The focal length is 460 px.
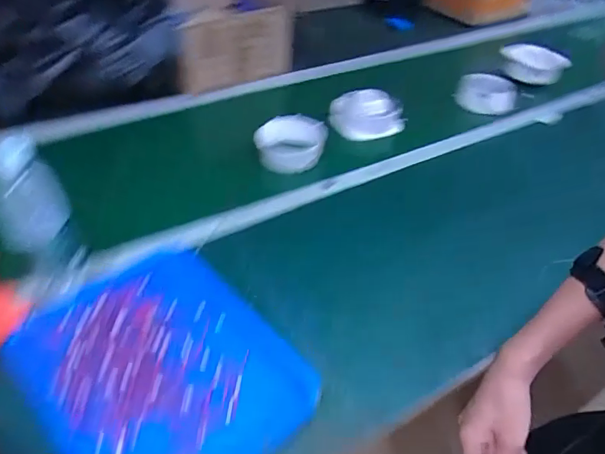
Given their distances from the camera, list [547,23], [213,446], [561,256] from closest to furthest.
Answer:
[213,446], [561,256], [547,23]

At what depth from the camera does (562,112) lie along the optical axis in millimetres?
1126

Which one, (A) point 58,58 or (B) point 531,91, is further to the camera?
(B) point 531,91

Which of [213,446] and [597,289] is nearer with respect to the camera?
[597,289]

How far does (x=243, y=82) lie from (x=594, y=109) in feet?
2.82

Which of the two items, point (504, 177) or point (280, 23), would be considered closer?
point (504, 177)

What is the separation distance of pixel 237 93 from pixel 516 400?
2.953ft

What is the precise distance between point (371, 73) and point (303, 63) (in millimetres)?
200

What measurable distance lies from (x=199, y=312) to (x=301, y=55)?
852 millimetres

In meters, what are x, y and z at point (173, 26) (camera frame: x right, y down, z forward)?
(-0.266, -0.413, 0.952)

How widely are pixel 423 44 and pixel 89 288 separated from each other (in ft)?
3.79

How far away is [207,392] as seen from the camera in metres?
0.56

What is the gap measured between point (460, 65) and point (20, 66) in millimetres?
1194

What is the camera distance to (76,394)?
54.2 centimetres

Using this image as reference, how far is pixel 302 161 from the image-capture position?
914 millimetres

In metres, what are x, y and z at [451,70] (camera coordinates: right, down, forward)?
(0.465, -0.487, 1.439)

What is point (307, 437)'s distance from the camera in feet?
1.75

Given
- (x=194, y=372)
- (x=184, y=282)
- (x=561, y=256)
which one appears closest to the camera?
(x=194, y=372)

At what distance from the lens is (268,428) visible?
20.87 inches

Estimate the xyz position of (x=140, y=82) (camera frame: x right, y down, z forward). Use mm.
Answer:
(-352, -313, 1006)

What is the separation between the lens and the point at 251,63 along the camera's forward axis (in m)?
1.13

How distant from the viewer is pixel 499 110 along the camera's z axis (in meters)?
1.11

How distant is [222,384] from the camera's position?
22.16 inches
